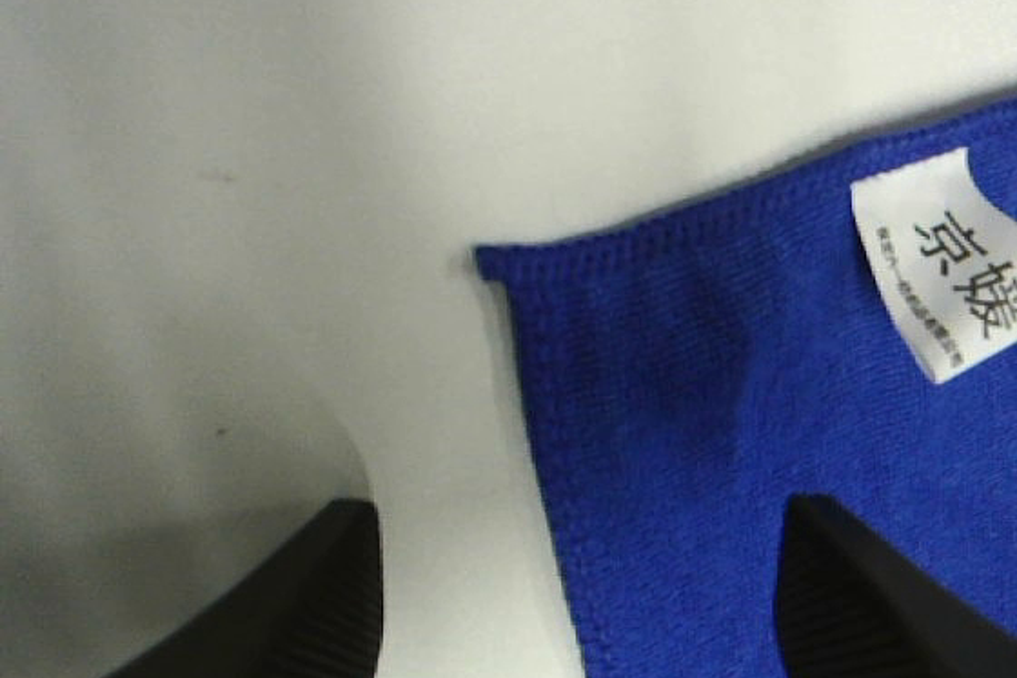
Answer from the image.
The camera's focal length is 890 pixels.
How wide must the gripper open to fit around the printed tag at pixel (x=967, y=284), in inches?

It measures about 1.0 in.

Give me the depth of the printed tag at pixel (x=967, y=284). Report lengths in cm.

Roughly 14.4 cm from the viewpoint.

